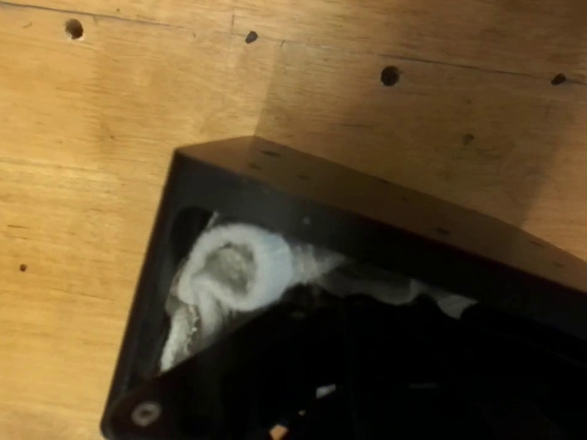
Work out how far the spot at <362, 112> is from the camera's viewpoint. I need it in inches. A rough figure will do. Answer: 9 in
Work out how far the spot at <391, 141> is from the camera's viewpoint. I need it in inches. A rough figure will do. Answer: 9 in
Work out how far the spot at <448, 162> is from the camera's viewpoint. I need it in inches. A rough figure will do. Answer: 9 in
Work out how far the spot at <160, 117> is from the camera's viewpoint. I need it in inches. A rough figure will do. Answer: 9 in
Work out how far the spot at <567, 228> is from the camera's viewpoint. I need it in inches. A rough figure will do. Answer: 9 in
